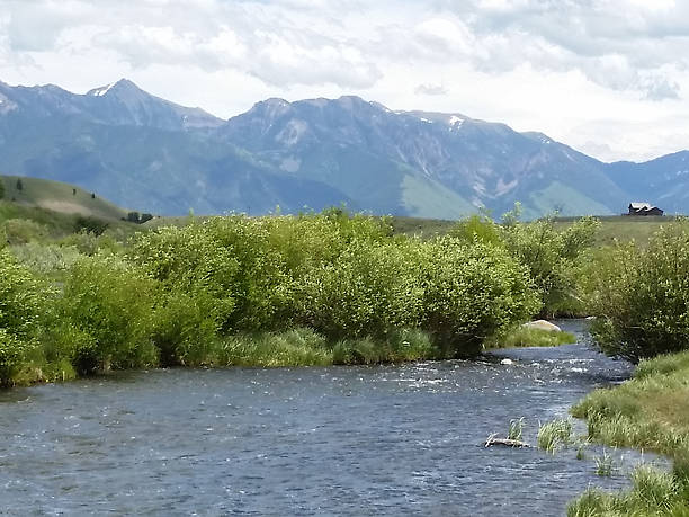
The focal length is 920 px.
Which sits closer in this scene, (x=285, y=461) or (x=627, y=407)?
(x=285, y=461)

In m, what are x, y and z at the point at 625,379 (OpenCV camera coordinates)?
(16.28, 6.99, 54.20)

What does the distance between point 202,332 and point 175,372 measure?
12.8ft

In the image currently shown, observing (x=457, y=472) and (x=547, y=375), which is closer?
(x=457, y=472)

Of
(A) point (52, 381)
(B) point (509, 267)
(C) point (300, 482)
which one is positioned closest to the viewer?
(C) point (300, 482)

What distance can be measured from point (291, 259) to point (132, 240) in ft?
39.7

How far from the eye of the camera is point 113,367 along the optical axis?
174ft

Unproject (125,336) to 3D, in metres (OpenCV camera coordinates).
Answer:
(-12.26, 4.35, 51.42)

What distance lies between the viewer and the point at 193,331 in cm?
5605

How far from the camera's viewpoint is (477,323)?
219 feet

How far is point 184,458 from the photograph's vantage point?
1211 inches

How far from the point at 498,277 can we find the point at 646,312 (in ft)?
51.0

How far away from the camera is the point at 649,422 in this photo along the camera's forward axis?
3551 cm

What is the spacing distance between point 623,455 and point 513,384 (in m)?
19.3

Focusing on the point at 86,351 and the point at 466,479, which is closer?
the point at 466,479

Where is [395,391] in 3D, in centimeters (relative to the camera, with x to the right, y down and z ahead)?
(265, 688, 4801)

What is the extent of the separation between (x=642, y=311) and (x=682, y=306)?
7.06ft

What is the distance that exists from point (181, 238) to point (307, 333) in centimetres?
1054

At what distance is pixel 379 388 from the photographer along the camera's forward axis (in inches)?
1941

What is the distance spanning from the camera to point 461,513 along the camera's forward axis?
81.4 ft

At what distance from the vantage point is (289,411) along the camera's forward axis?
134 feet

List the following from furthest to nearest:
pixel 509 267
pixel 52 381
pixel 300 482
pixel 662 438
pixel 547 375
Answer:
pixel 509 267 > pixel 547 375 > pixel 52 381 > pixel 662 438 > pixel 300 482

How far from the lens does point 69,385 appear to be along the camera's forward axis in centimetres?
4568
